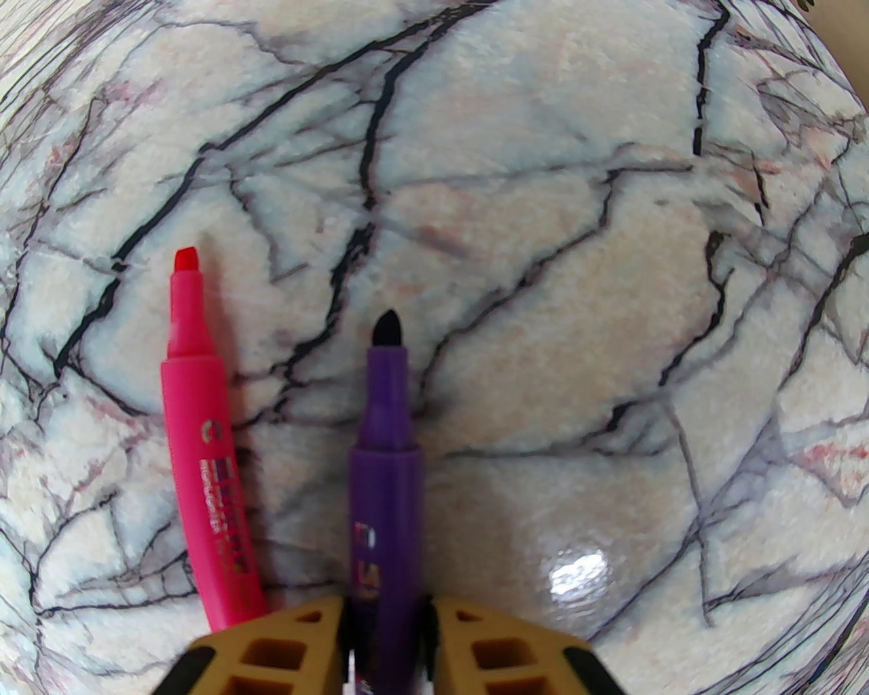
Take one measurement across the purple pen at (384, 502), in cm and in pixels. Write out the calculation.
True span ≈ 1.4 cm
Edge pixels: (349, 502), (422, 502)
Span in pixels = 422 − 349 = 73 px
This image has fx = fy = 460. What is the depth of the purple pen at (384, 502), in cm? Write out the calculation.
Distance = focal length × true span / span in pixels = 460 × 1.4 / 73 = 8.8 cm
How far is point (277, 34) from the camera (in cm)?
10.4
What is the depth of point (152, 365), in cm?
10.3
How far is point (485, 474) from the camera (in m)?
0.093
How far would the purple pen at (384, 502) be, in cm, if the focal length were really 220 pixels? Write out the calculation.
Distance = focal length × true span / span in pixels = 220 × 1.4 / 73 = 4.2 cm
